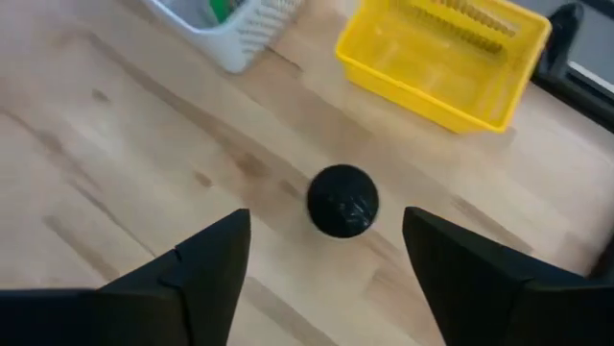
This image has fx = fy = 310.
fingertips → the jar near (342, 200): 74 mm.
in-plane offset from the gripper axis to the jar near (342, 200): 11 mm right, 24 mm down.
